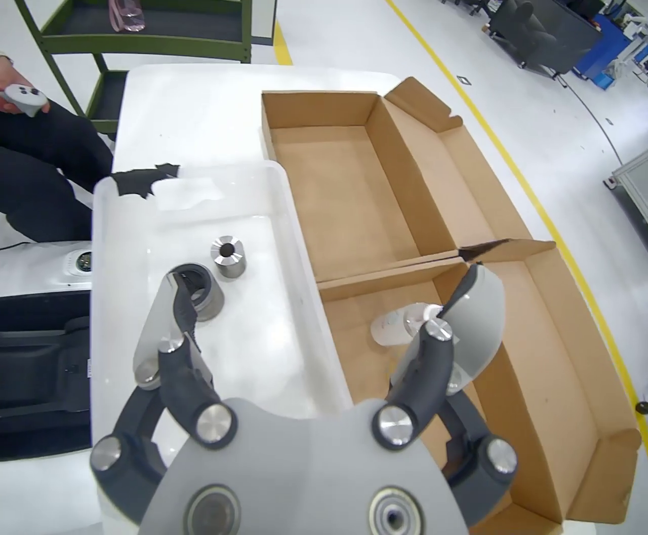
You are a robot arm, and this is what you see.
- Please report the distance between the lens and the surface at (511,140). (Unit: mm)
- 1627 millimetres
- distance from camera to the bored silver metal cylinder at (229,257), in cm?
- 28 centimetres
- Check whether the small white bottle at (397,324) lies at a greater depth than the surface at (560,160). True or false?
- false
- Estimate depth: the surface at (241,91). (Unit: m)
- 0.46 metres
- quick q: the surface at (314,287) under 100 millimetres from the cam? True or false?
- false
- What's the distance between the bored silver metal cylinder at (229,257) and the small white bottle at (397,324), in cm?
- 20 centimetres
